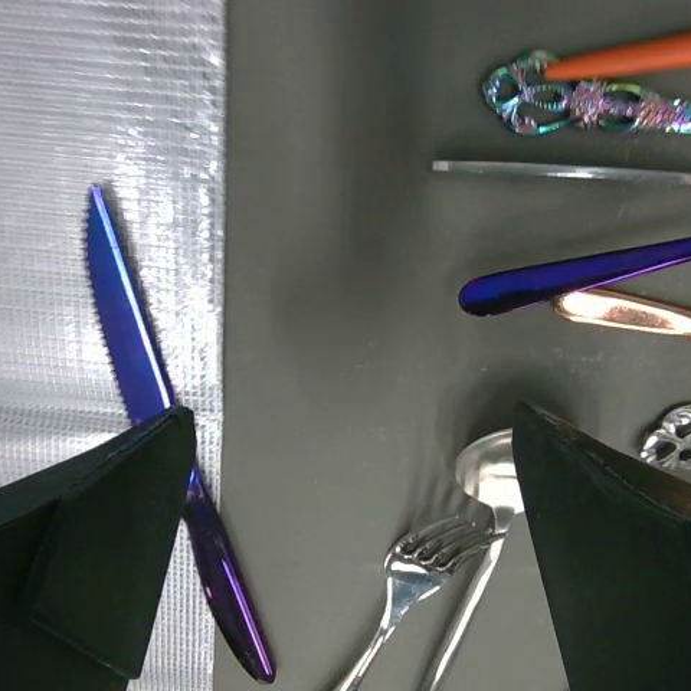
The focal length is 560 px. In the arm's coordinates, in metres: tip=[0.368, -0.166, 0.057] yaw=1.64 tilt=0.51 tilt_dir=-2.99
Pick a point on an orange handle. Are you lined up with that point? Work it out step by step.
Orange handle: pixel (685, 49)
Where the gripper would land: (357, 363)
Offset right in the picture ≈ 0.083 m
Offset up in the picture ≈ 0.090 m
Picture right, in the arm's axes = (cos(yaw), sin(yaw)) = (cos(1.64), sin(1.64)) = (-0.069, 0.998)
Picture up, in the arm's axes = (-sin(yaw), cos(yaw)) = (-0.998, -0.069)
Move = offset right * picture right + offset up * picture up = 0.083 * (-0.069, 0.998) + 0.090 * (-0.998, -0.069) = (-0.096, 0.077) m
Target = tip + move = (0.368, -0.166) + (-0.096, 0.077) = (0.272, -0.089) m
Distance to move = sqrt((-0.096)^2 + 0.077^2) = 0.123 m
Lined up (within 0.02 m)? 0.123 >= 0.02, so no
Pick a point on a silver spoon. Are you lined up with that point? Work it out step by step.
Silver spoon: pixel (485, 462)
Where the gripper would land: (357, 363)
Offset right in the picture ≈ 0.042 m
Offset up in the picture ≈ -0.031 m
Picture right, in the arm's axes = (cos(yaw), sin(yaw)) = (cos(1.64), sin(1.64)) = (-0.069, 0.998)
Picture up, in the arm's axes = (-sin(yaw), cos(yaw)) = (-0.998, -0.069)
Move = offset right * picture right + offset up * picture up = 0.042 * (-0.069, 0.998) + (-0.031) * (-0.998, -0.069) = (0.028, 0.044) m
Target = tip + move = (0.368, -0.166) + (0.028, 0.044) = (0.396, -0.122) m
Distance to move = sqrt(0.028^2 + 0.044^2) = 0.052 m
Lined up (within 0.02 m)? 0.052 >= 0.02, so no
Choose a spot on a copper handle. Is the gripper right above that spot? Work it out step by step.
Copper handle: pixel (671, 321)
Where the gripper would land: (357, 363)
Offset right in the picture ≈ 0.096 m
Offset up in the picture ≈ 0.016 m
Picture right, in the arm's axes = (cos(yaw), sin(yaw)) = (cos(1.64), sin(1.64)) = (-0.069, 0.998)
Picture up, in the arm's axes = (-sin(yaw), cos(yaw)) = (-0.998, -0.069)
Move = offset right * picture right + offset up * picture up = 0.096 * (-0.069, 0.998) + 0.016 * (-0.998, -0.069) = (-0.023, 0.095) m
Target = tip + move = (0.368, -0.166) + (-0.023, 0.095) = (0.345, -0.071) m
Distance to move = sqrt((-0.023)^2 + 0.095^2) = 0.098 m
Lined up (within 0.02 m)? 0.098 >= 0.02, so no
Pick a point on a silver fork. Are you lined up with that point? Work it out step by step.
Silver fork: pixel (434, 554)
Where the gripper would land: (357, 363)
Offset right in the picture ≈ 0.028 m
Offset up in the picture ≈ -0.081 m
Picture right, in the arm's axes = (cos(yaw), sin(yaw)) = (cos(1.64), sin(1.64)) = (-0.069, 0.998)
Picture up, in the arm's axes = (-sin(yaw), cos(yaw)) = (-0.998, -0.069)
Move = offset right * picture right + offset up * picture up = 0.028 * (-0.069, 0.998) + (-0.081) * (-0.998, -0.069) = (0.079, 0.034) m
Target = tip + move = (0.368, -0.166) + (0.079, 0.034) = (0.447, -0.132) m
Distance to move = sqrt(0.079^2 + 0.034^2) = 0.086 m
Lined up (within 0.02 m)? 0.086 >= 0.02, so no
